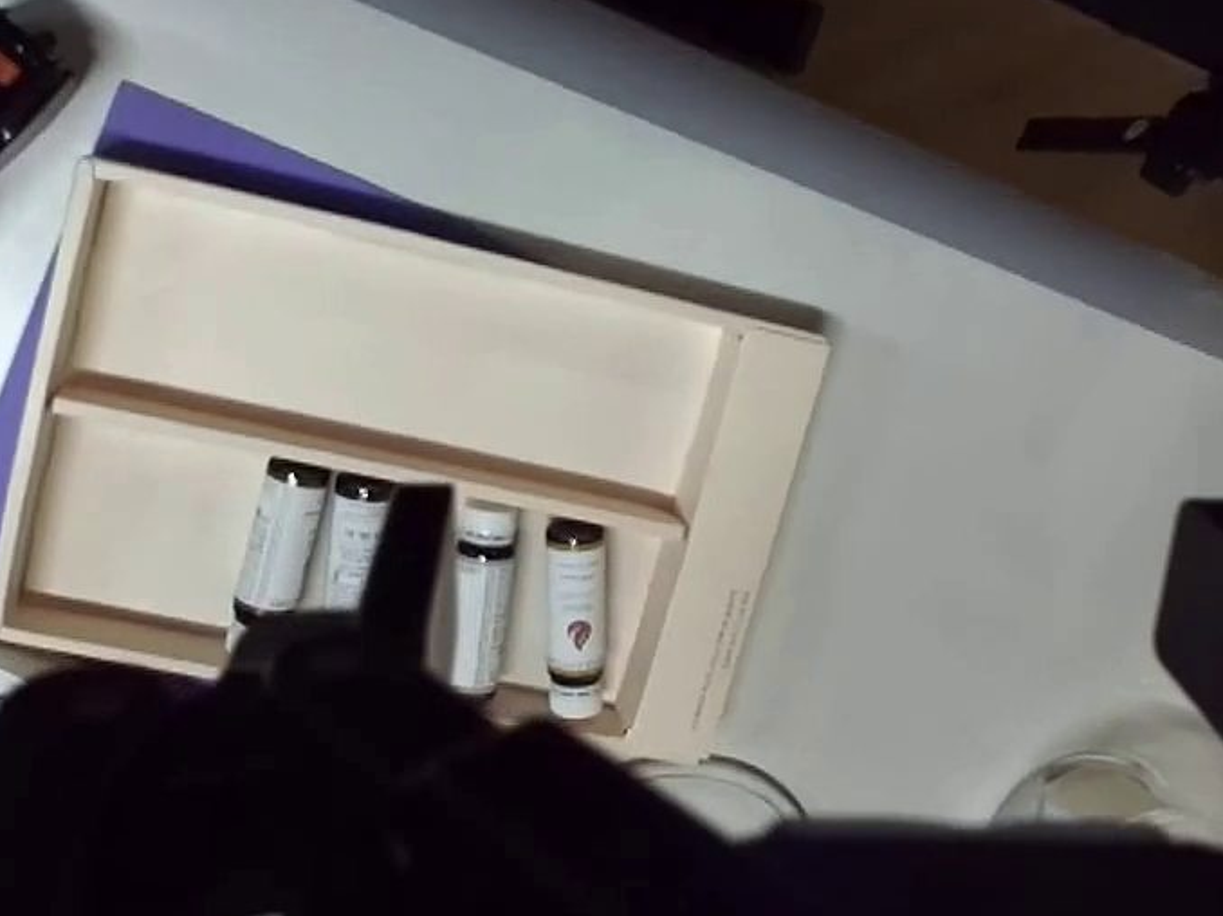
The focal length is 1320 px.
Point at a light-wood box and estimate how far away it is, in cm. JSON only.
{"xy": [285, 330], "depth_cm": 50.1}
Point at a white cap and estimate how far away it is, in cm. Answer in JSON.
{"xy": [486, 520], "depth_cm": 51.3}
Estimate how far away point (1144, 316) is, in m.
0.58
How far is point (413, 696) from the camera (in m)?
0.11
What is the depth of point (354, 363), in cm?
50.9
